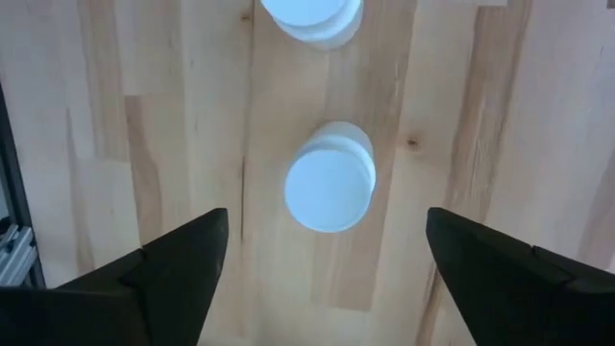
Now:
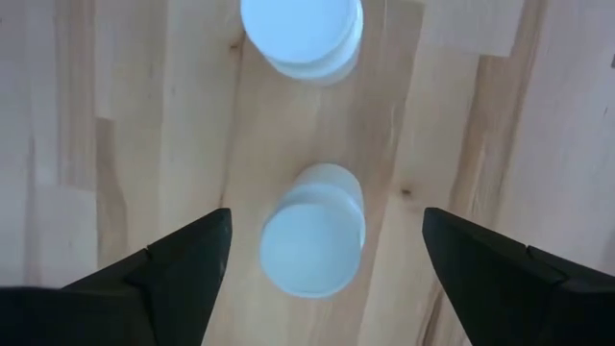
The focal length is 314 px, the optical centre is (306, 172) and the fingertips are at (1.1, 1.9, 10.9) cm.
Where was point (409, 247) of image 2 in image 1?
[418, 193]
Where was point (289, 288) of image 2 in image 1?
[311, 225]
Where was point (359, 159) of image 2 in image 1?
[367, 115]
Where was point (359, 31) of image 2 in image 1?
out of view
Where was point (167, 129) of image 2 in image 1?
[190, 99]
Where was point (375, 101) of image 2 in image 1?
[379, 59]
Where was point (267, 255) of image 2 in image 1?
[290, 199]
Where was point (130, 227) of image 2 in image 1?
[163, 193]
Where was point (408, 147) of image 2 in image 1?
[412, 101]
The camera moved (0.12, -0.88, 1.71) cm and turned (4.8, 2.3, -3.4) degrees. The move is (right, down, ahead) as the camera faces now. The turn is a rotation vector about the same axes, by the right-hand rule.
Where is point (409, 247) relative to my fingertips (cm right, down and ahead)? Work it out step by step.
Same point in image 1: (418, 193)
Lens distortion: small
Without the rotation = (418, 193) rotated by (-4.8, -2.3, 3.4) degrees = (403, 225)
Disparity in y = 225 − 247 = -22 px
Pixels from centre = 225 − 172 = 53 px
Depth = (focal length × move down − pixels from centre × move ahead) / disparity = (314 × (-0.88) − 53 × 1.71) / (-22) = (-276.32 − 90.63) / (-22) = -366.95 / (-22) = 16.7 cm
Right of the camera = (x − centre x) × depth / focal length = (409 − 306) × 16.7 / 314 = 5.5 cm
Down from the camera = (y − centre y) × depth / focal length = (247 − 172) × 16.7 / 314 = 4.0 cm
From the fingertips = (right, down, depth) − fingertips = (5.5, 4.0, 16.7) − (1.1, 1.9, 10.9) = (4.4, 2.1, 5.8) cm
Between the fingers? no
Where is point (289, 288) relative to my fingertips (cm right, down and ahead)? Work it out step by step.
Same point in image 1: (311, 225)
Lens distortion: small
Without the rotation = (311, 225) rotated by (-4.8, -2.3, 3.4) degrees = (294, 252)
Disparity in y = 252 − 288 = -36 px
Pixels from centre = 252 − 172 = 80 px
Depth = (focal length × move down − pixels from centre × move ahead) / disparity = (314 × (-0.88) − 80 × 1.71) / (-36) = (-276.32 − 136.8) / (-36) = -413.12 / (-36) = 11.5 cm
Right of the camera = (x − centre x) × depth / focal length = (289 − 306) × 11.5 / 314 = -0.6 cm
Down from the camera = (y − centre y) × depth / focal length = (288 − 172) × 11.5 / 314 = 4.2 cm
From the fingertips = (right, down, depth) − fingertips = (-0.6, 4.2, 11.5) − (1.1, 1.9, 10.9) = (-1.7, 2.3, 0.6) cm
Between the fingers? no
